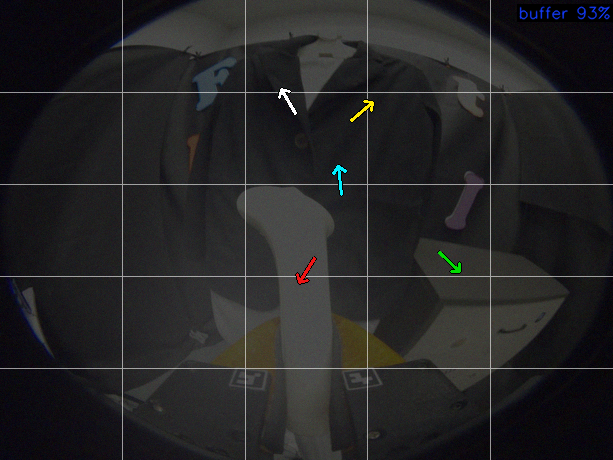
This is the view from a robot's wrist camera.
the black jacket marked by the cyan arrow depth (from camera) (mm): 280
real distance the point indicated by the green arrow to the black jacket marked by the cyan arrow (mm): 318
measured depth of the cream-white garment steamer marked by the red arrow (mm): 113
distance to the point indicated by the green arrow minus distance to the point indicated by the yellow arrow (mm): 54
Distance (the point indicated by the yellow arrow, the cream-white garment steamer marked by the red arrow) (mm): 320
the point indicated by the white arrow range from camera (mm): 247
